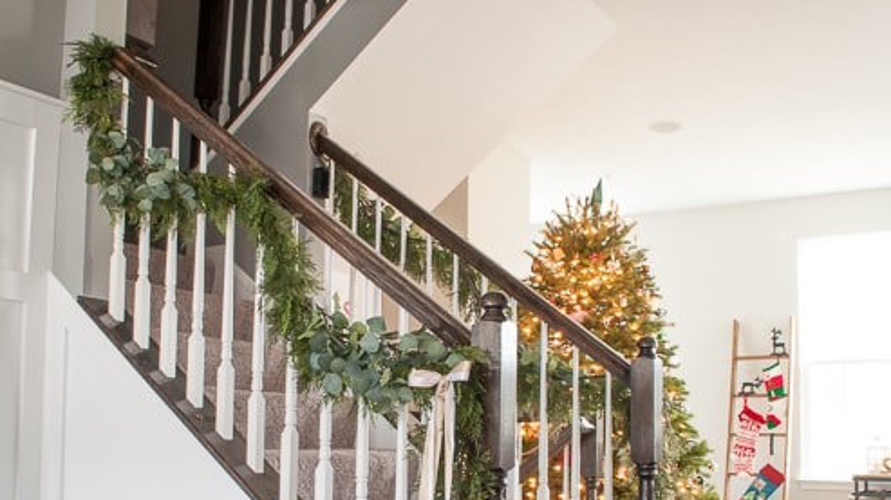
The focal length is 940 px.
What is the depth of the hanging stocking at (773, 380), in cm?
837.5
